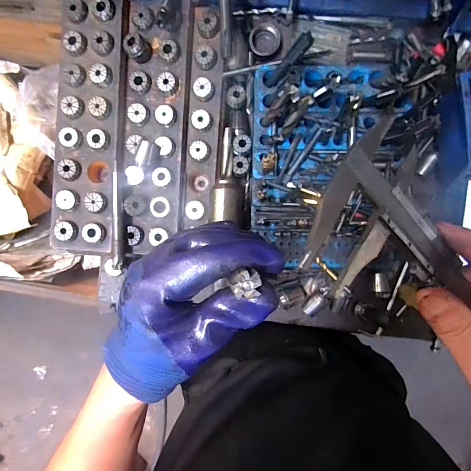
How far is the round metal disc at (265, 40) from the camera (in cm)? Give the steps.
Endpoints: (265, 22), (265, 57)
True size ~ 5.5 cm
Size in pixels = 57 - 22 = 35 px
Focal length ~ 320 px
Distance = focal length * true size / size in pixels = 320 * 5.5 / 35 = 50.3 cm
